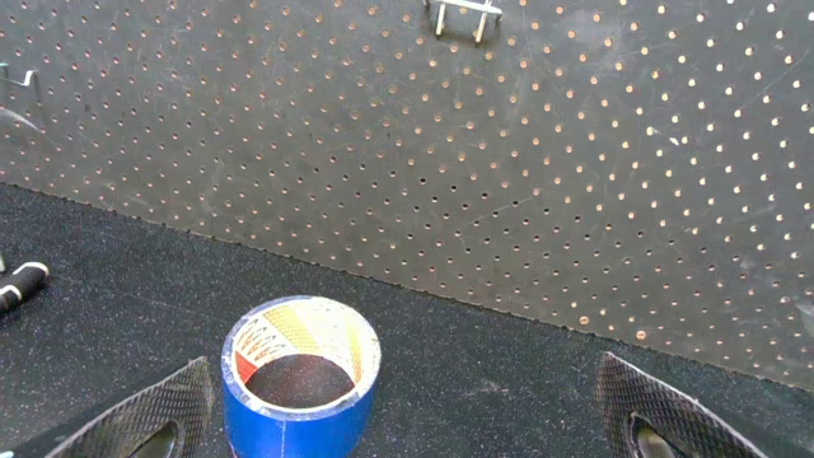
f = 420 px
Approach-axis distance from fingertips to the tape roll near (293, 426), please.
=> 55 mm
Horizontal alignment with the tape roll requires moving which way, left or right?
=> Left
